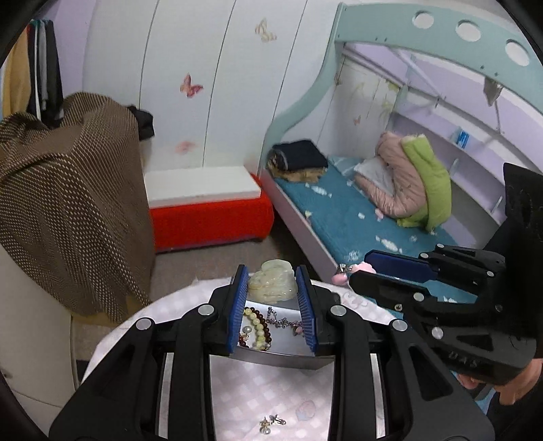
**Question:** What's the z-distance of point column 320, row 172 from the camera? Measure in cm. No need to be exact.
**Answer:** 126 centimeters from the camera.

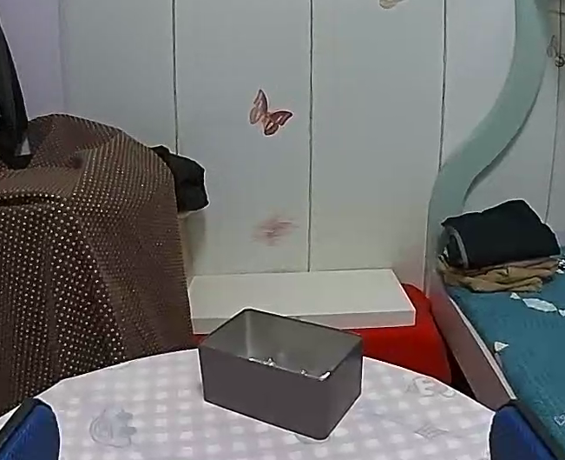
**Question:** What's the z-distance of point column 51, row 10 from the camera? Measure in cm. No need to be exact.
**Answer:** 137 centimeters from the camera.

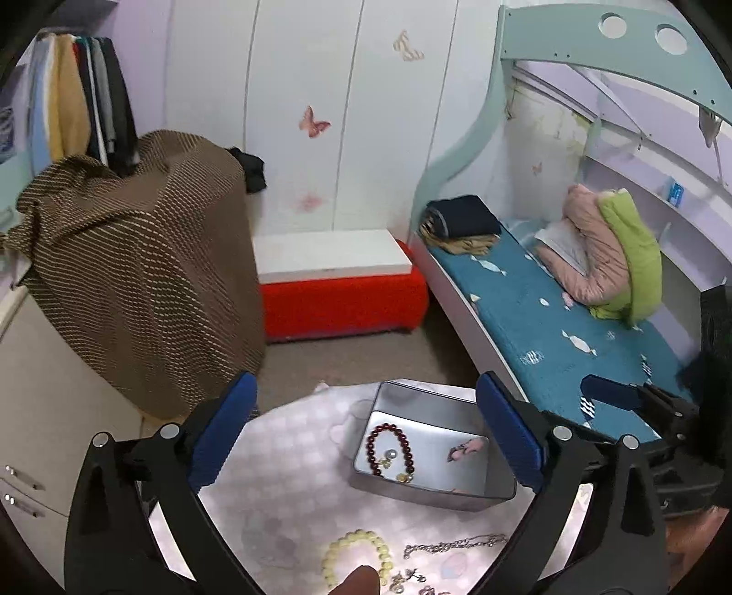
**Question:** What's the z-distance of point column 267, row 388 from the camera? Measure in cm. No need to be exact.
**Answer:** 103 centimeters from the camera.

